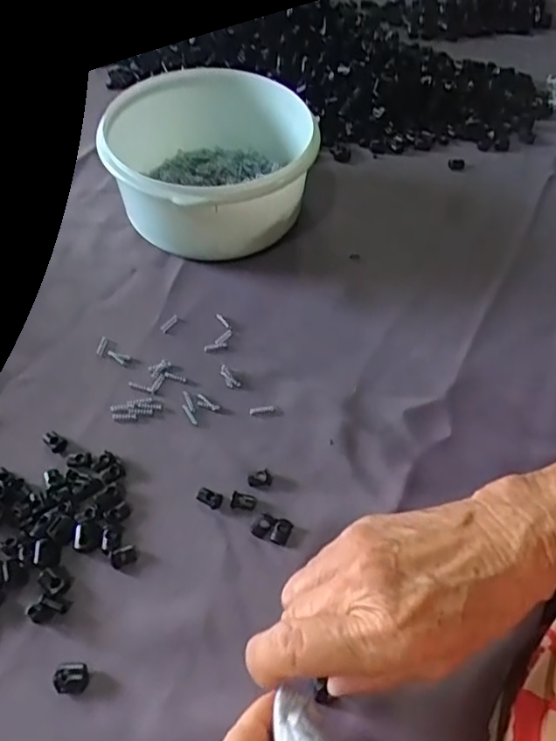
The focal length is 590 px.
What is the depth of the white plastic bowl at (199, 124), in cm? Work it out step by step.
Endpoints: (95, 146), (320, 146)
Actual size ~ 17.9 cm
Size in the image = 320 - 95 = 225 px
Depth = focal length * actual size / size in the image = 590 * 17.9 / 225 = 46.9 cm
